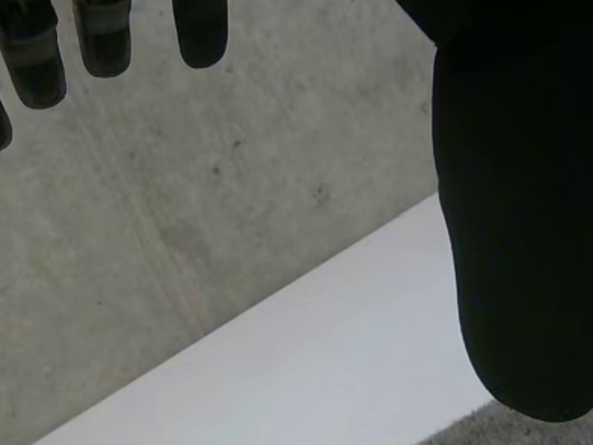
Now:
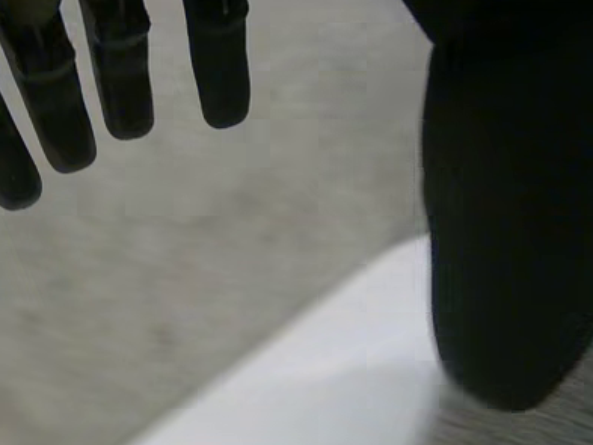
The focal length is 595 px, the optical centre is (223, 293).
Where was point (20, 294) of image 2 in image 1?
[209, 151]
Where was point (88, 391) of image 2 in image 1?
[259, 236]
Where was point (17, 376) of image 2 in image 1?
[205, 219]
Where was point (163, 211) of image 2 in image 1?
[330, 80]
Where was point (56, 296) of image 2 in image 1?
[237, 154]
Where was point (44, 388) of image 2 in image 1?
[225, 230]
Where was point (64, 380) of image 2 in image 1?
[241, 225]
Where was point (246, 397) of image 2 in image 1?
[394, 249]
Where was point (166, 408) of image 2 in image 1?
[322, 256]
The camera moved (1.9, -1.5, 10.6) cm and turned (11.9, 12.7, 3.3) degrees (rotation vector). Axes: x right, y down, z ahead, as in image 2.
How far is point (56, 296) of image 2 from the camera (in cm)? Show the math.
In image 1: (237, 154)
Lens distortion: small
Without the rotation = (237, 154) rotated by (-11.9, -12.7, -3.3) degrees = (100, 282)
Disparity in x = 100 - 56 = 44 px
Pixels from centre = 100 - 223 = -123 px
Depth = (focal length * move right - pixels from centre * move ahead) / disparity = (595 * 1.9 - (-123) * 10.6) / 44 = (1130.5 - (-1303.8)) / 44 = 2434.3 / 44 = 55.3 cm
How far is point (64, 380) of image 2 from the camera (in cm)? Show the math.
In image 1: (241, 225)
Lens distortion: small
Without the rotation = (241, 225) rotated by (-11.9, -12.7, -3.3) degrees = (107, 352)
Disparity in x = 107 - 64 = 43 px
Pixels from centre = 107 - 223 = -116 px
Depth = (focal length * move right - pixels from centre * move ahead) / disparity = (595 * 1.9 - (-116) * 10.6) / 43 = (1130.5 - (-1229.6)) / 43 = 2360.1 / 43 = 54.9 cm
